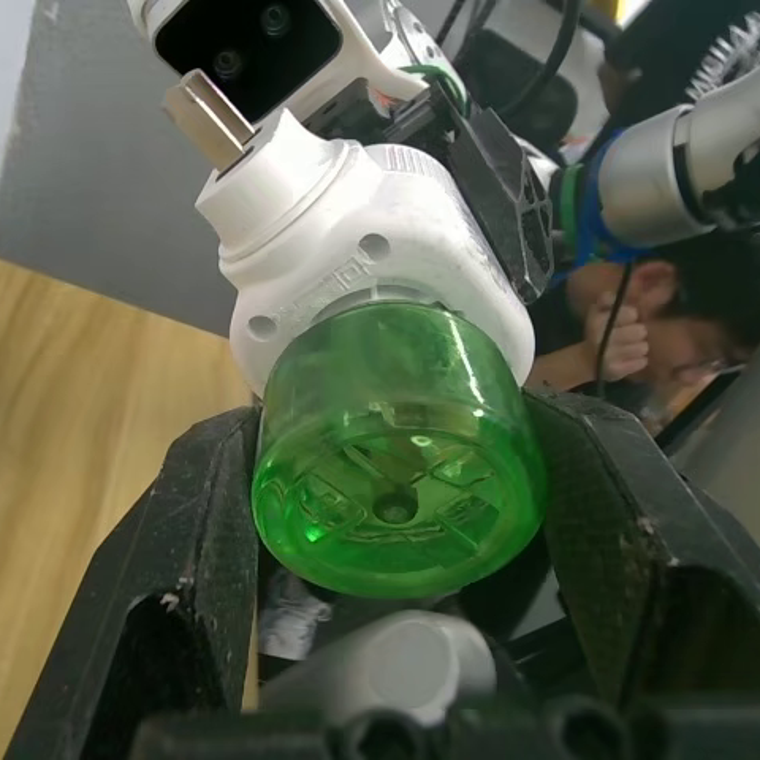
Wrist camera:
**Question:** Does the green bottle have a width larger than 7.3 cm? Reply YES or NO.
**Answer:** NO.

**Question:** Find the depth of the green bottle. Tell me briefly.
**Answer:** Estimated at 8.4 cm.

